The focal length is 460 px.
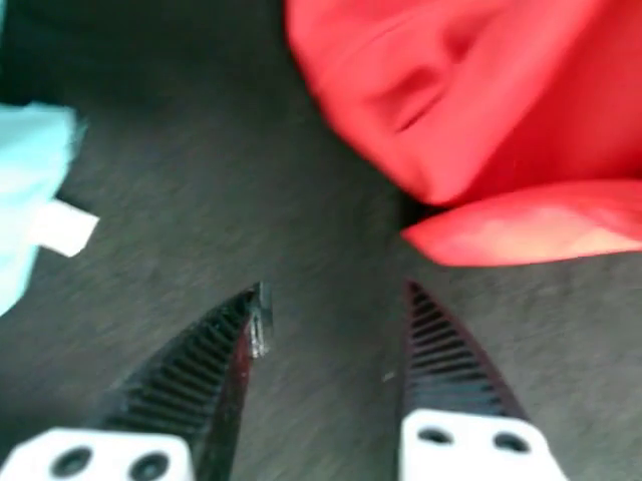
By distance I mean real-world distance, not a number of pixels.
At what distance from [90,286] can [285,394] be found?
0.327ft

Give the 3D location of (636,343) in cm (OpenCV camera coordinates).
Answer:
(13.6, 4.5, 19.0)

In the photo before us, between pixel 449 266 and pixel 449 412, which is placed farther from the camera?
pixel 449 266

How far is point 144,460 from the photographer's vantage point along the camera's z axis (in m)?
0.070

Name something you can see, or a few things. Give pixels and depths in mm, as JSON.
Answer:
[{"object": "white tag", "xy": [61, 228], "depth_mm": 201}]

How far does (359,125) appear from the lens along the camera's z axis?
18.7 cm

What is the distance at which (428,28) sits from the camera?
0.178m

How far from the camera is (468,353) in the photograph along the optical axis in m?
0.098

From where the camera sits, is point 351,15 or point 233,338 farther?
point 351,15

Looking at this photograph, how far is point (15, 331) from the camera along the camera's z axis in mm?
207

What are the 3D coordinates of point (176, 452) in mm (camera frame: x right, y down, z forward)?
(-21, 34, 71)

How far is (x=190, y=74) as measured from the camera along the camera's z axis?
0.643 feet

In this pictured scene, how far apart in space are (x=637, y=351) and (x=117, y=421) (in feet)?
0.669

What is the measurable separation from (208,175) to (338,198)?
5.8cm

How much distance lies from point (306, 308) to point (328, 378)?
0.107 ft

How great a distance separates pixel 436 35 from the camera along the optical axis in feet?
0.585

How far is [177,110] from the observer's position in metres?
0.197
